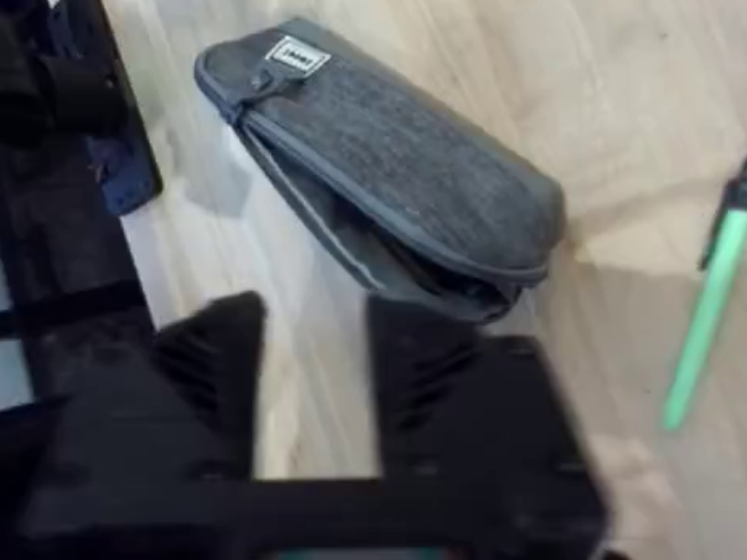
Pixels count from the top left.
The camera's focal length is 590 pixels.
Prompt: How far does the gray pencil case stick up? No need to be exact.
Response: 10 cm.

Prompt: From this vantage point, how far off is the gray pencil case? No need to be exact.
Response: 27 cm.

